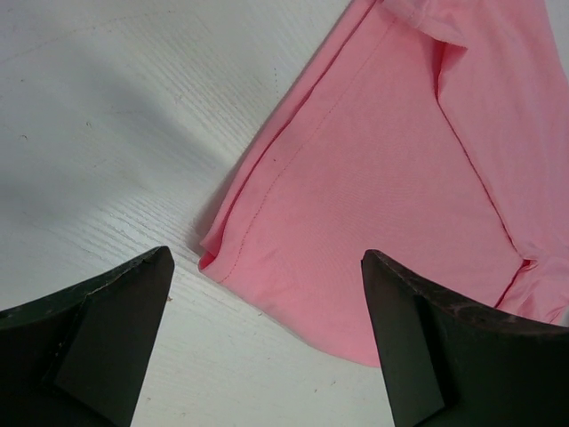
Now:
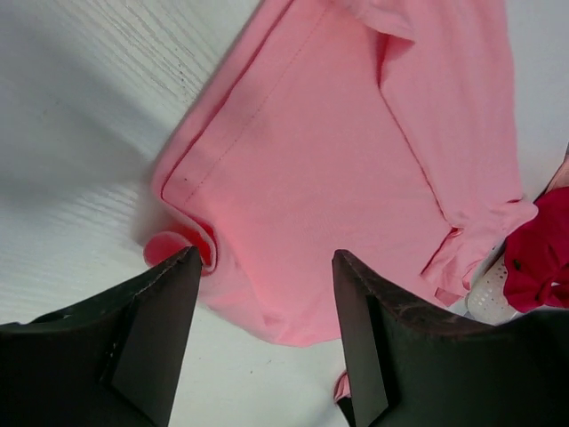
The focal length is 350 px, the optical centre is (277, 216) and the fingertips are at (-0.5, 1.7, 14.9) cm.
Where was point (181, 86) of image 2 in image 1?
[276, 83]
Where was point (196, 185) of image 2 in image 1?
[282, 168]
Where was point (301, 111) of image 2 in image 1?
[370, 112]
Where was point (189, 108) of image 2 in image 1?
[281, 100]
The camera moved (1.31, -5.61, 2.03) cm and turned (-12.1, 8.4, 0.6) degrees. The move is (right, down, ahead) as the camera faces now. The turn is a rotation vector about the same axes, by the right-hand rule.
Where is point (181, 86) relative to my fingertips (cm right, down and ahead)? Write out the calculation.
Match in image 1: (276, 83)
Lens distortion: small
With the camera's turn undone = (276, 83) rotated by (12.1, -8.4, -0.6) degrees = (219, -13)
Disparity in y = -13 - 86 = -99 px
Pixels from centre = -13 - 216 = -229 px
Depth = (focal length * move down - pixels from centre * move ahead) / disparity = (350 * (-5.61) - (-229) * 2.03) / (-99) = (-1963.5 - (-464.87)) / (-99) = -1498.63 / (-99) = 15.1 cm
Right of the camera = (x - centre x) * depth / focal length = (181 - 277) * 15.1 / 350 = -4.1 cm
Down from the camera = (y - centre y) * depth / focal length = (86 - 216) * 15.1 / 350 = -5.6 cm
From the fingertips = (right, down, depth) - fingertips = (-4.1, -5.6, 15.1) - (-0.5, 1.7, 14.9) = (-3.6, -7.3, 0.2) cm
Would closing now pinch that exact spot? no
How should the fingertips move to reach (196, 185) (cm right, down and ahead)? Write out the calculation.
Match in image 1: (282, 168)
Lens distortion: small
With the camera's turn undone = (282, 168) rotated by (12.1, -8.4, -0.6) degrees = (228, 89)
Disparity in y = 89 - 185 = -96 px
Pixels from centre = 89 - 216 = -127 px
Depth = (focal length * move down - pixels from centre * move ahead) / disparity = (350 * (-5.61) - (-127) * 2.03) / (-96) = (-1963.5 - (-257.81)) / (-96) = -1705.69 / (-96) = 17.8 cm
Right of the camera = (x - centre x) * depth / focal length = (196 - 277) * 17.8 / 350 = -4.1 cm
Down from the camera = (y - centre y) * depth / focal length = (185 - 216) * 17.8 / 350 = -1.6 cm
From the fingertips = (right, down, depth) - fingertips = (-4.1, -1.6, 17.8) - (-0.5, 1.7, 14.9) = (-3.6, -3.3, 2.9) cm
Would closing now pinch that exact spot? no
